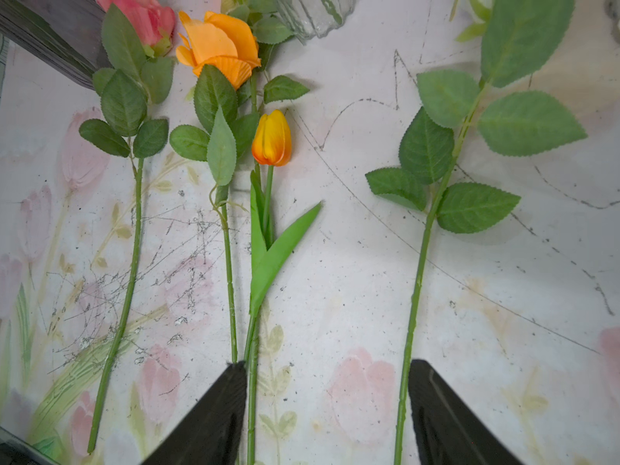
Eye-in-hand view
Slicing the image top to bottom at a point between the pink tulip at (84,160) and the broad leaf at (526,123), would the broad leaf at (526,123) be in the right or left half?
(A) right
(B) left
(A) right
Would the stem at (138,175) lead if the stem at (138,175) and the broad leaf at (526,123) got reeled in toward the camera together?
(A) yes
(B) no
(B) no
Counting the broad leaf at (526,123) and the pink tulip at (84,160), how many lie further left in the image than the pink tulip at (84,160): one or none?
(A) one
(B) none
(B) none
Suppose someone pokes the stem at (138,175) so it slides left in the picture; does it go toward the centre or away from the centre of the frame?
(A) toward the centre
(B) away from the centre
(B) away from the centre
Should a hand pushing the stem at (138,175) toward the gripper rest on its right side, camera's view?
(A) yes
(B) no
(B) no
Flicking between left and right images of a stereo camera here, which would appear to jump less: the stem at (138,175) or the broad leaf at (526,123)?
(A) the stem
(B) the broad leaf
(A) the stem
